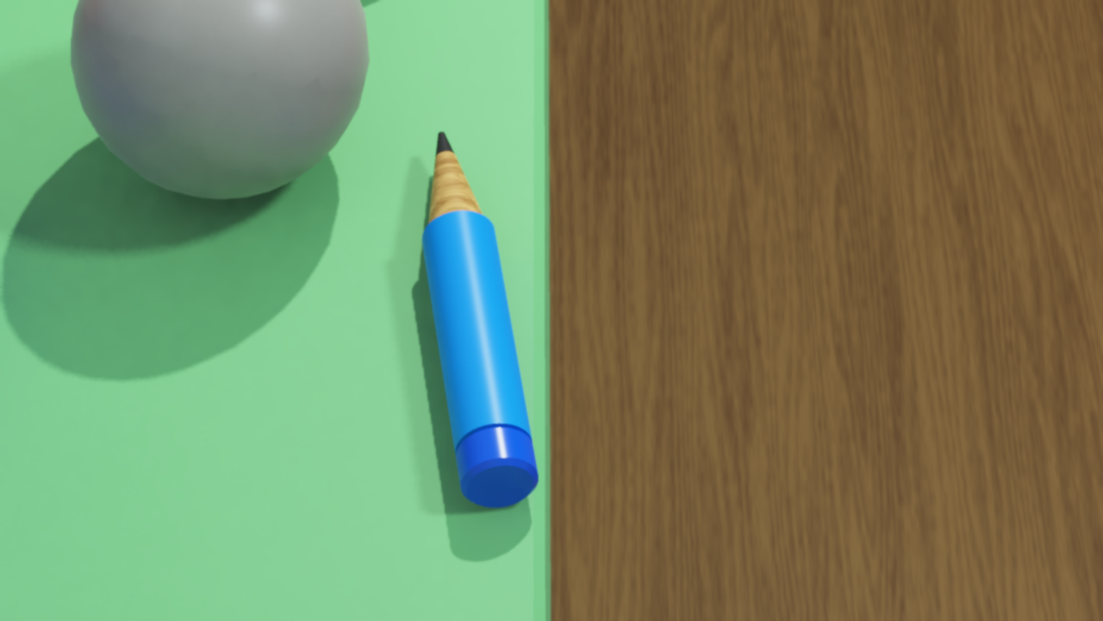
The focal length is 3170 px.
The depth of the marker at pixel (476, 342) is 22.6 in.
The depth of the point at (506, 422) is 22.1 in.
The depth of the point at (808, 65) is 59.7 in.
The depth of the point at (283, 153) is 23.3 in.
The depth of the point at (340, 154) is 24.6 in.
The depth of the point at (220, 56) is 22.7 in.
